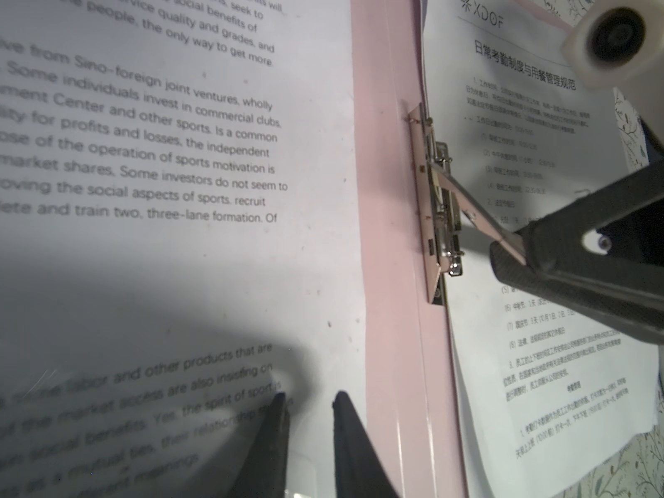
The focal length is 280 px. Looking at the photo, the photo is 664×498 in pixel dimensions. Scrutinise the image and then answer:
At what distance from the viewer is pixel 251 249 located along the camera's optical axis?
0.307ft

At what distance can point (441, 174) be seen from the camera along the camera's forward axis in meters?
0.144

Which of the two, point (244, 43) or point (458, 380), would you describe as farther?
point (458, 380)

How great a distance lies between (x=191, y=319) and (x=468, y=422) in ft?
0.464

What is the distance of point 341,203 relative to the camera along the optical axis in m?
0.117

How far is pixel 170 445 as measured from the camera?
2.93 inches

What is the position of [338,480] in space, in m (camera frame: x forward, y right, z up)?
(0.084, 0.002, -0.065)

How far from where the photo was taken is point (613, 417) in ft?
0.704

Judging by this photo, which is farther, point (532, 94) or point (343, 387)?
point (532, 94)

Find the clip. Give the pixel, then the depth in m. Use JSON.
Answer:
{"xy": [438, 207], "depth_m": 0.143}

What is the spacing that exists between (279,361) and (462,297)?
0.342 feet

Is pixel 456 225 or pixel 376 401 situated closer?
pixel 376 401

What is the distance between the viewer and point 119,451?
68 millimetres

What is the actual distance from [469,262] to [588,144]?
0.611 feet

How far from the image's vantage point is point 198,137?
8.8cm

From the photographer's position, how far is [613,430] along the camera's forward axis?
8.45 inches

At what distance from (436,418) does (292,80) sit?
6.04 inches

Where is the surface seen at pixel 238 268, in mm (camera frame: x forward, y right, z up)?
(91, -31, -6)
